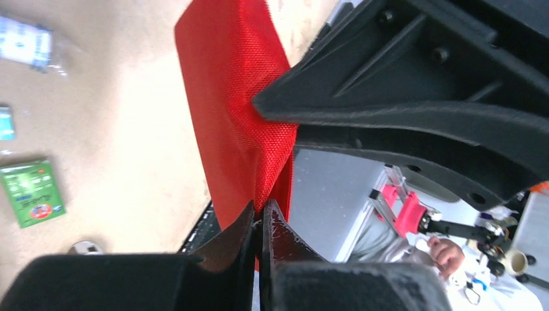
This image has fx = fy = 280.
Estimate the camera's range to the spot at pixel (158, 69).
31.4 cm.
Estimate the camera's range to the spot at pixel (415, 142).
13.8 cm.
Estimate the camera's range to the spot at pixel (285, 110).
11.9 cm.
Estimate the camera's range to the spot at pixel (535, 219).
213.4 cm.
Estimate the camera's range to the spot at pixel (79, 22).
25.2 cm.
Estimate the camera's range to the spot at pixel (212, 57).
14.0 cm.
